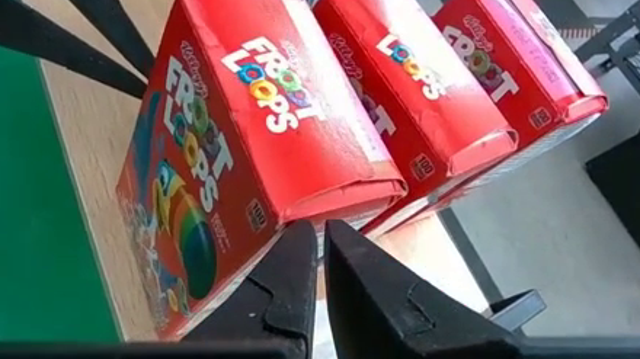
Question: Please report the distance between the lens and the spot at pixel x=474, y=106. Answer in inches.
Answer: 5.9 in

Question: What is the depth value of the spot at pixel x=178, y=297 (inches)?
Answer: 6.4 in

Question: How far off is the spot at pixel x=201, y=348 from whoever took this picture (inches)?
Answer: 1.4 in

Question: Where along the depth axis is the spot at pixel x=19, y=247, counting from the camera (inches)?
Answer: 12.2 in

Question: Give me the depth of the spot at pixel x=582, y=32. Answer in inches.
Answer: 122.2 in

